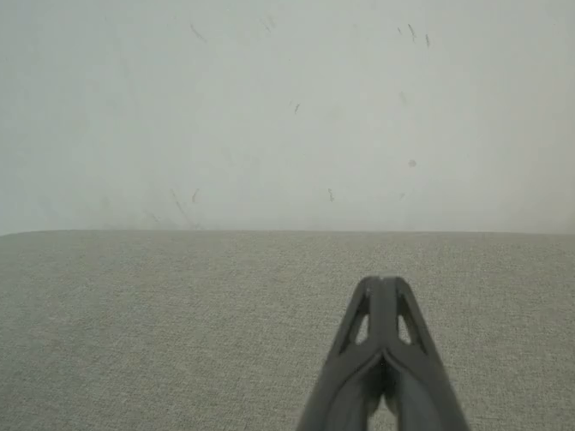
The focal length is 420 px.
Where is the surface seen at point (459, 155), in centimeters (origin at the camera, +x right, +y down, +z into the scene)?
(22.3, -8.0, 52.8)

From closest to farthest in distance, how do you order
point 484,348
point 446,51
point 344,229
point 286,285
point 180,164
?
point 484,348 → point 286,285 → point 446,51 → point 344,229 → point 180,164

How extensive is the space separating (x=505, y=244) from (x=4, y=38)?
0.76 meters

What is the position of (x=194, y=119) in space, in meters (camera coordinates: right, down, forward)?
(-0.129, -0.137, 0.660)

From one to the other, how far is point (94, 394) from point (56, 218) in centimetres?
64.2

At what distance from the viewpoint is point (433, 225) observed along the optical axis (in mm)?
587

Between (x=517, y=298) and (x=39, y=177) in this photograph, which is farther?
(x=39, y=177)

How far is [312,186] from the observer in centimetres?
63.8

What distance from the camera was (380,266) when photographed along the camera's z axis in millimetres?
397

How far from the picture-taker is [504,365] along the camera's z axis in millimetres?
252

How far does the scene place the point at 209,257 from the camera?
0.48 m

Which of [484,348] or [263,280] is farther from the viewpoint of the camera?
[263,280]

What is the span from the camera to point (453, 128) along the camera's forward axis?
0.52 metres

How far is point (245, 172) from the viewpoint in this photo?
2.201 feet

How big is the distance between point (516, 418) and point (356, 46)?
0.45 metres

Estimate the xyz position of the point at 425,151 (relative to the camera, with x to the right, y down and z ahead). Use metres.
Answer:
(0.181, -0.086, 0.545)

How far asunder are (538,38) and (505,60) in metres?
0.04

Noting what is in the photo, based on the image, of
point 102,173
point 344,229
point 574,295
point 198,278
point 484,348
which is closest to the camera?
point 484,348

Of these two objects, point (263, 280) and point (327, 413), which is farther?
point (263, 280)

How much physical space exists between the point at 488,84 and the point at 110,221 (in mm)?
668

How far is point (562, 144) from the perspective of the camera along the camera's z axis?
47.0 centimetres

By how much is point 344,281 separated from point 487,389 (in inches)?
6.59

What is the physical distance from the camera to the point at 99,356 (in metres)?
0.35
